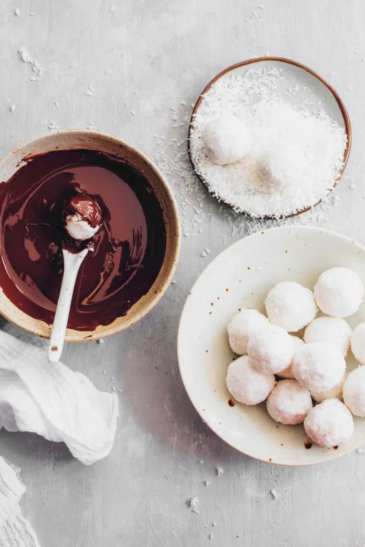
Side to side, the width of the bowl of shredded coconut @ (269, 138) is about 5 in.
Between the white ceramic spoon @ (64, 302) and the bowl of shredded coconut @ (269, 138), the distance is 8 in.
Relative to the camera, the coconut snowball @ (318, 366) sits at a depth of 20 in.
